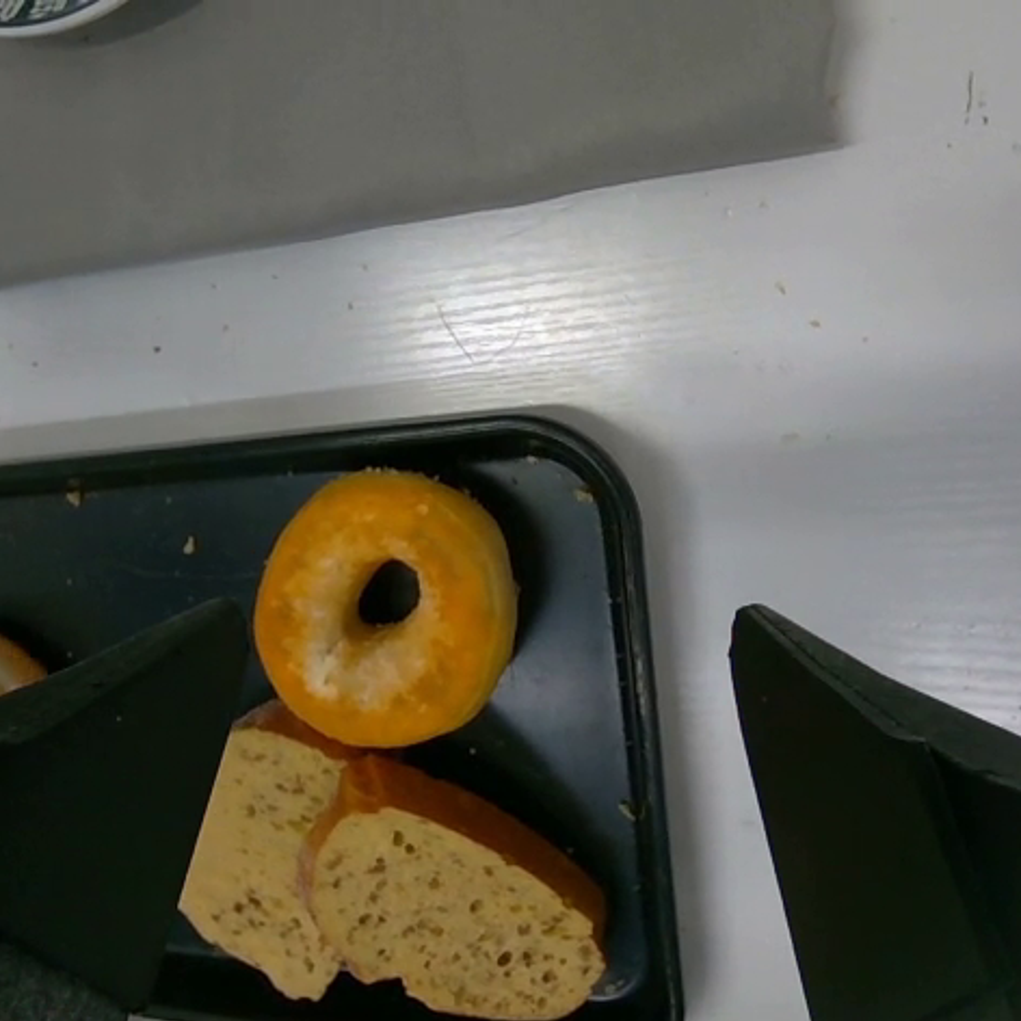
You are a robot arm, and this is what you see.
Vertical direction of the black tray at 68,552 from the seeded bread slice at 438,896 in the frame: up
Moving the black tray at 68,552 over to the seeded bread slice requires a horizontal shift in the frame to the right.
